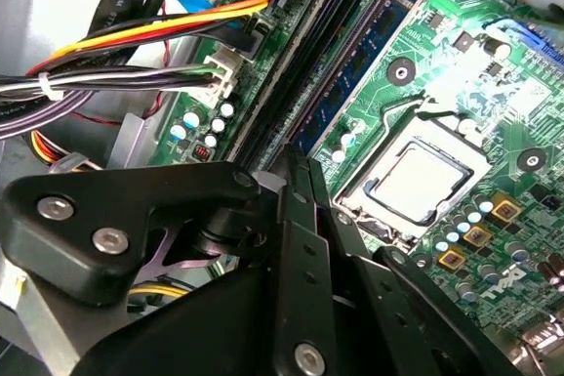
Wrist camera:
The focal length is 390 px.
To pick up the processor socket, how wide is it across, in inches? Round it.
2 in
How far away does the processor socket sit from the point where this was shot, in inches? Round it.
7 in
